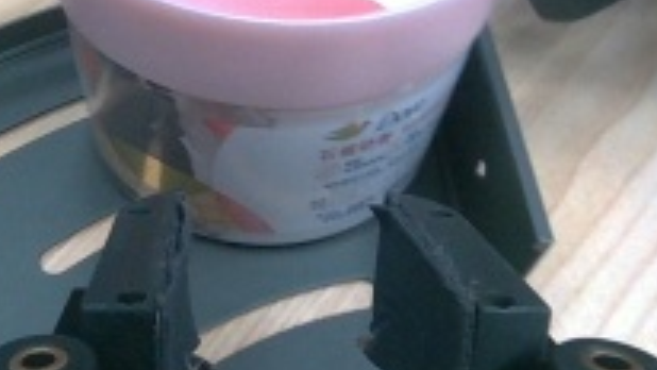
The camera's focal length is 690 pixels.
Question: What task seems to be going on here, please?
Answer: Apparently reaching to grasp a container.

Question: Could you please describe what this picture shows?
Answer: A dark two-fingered gripper faces a clear, labelled jar with a pink lid, which sits on a dark slotted tray over a light wood-grain surface.

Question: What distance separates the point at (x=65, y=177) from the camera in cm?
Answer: around 17.4 cm

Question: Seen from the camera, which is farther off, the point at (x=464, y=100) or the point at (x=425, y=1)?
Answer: the point at (x=464, y=100)

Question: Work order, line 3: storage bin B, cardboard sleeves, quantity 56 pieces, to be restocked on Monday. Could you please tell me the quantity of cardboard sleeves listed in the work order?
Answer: The work order lists 56 pieces.

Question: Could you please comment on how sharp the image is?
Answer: Somewhat blurry and low resolution.

